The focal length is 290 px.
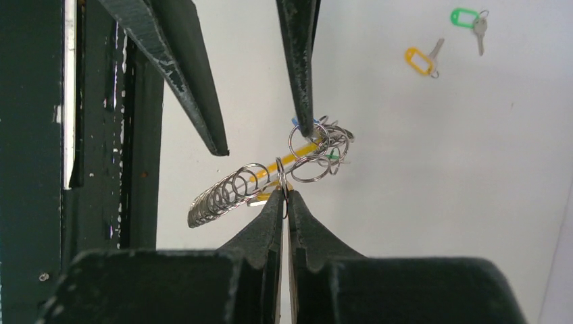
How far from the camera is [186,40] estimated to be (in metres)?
0.107

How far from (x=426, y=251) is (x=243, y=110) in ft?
1.195

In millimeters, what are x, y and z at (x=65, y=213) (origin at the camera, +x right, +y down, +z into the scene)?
(-255, 59, 329)

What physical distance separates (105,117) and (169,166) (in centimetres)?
8.8

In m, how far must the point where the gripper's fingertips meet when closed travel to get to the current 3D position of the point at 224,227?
0.254

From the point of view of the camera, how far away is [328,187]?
1.336 feet

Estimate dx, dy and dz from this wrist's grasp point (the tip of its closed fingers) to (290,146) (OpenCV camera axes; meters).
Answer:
(0.003, -0.036, 0.217)

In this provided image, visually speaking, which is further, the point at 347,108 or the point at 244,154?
the point at 347,108

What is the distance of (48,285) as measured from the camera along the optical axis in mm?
332

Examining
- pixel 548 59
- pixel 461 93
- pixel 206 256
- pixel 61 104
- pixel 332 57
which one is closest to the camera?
pixel 206 256

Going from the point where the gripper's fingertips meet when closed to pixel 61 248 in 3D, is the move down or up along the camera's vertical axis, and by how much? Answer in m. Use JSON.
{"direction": "down", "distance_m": 0.082}

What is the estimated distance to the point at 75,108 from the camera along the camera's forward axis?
315 mm

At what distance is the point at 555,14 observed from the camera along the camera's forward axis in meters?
0.459

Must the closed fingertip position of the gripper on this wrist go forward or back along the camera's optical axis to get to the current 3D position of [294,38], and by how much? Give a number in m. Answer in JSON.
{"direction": "back", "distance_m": 0.057}

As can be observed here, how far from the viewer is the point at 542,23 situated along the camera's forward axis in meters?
0.456

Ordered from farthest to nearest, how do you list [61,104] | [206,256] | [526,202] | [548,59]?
1. [526,202]
2. [548,59]
3. [61,104]
4. [206,256]

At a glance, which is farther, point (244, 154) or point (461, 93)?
point (461, 93)

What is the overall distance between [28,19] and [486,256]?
715mm

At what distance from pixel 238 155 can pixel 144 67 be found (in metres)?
0.148

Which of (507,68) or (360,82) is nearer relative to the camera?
(360,82)

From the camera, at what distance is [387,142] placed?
42.0 centimetres

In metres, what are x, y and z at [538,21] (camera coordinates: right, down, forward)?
(0.393, -0.221, 0.454)

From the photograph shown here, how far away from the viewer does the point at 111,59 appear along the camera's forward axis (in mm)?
317

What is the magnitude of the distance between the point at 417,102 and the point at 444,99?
4.6 centimetres

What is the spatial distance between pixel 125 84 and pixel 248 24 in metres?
0.158

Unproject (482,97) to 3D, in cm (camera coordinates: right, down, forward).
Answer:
(30.1, -10.1, 45.0)

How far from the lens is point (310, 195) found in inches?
15.83
